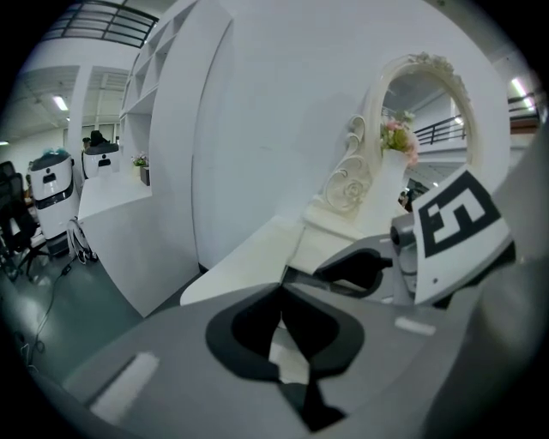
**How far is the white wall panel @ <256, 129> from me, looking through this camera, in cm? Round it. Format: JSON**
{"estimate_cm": 46}

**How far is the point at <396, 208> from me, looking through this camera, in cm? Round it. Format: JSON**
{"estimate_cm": 34}

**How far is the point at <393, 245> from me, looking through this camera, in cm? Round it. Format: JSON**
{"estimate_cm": 11}

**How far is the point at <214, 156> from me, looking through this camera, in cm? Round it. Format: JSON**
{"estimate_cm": 56}

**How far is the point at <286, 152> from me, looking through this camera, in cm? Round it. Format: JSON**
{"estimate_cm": 45}

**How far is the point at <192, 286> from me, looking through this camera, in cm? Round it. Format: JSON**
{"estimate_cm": 19}

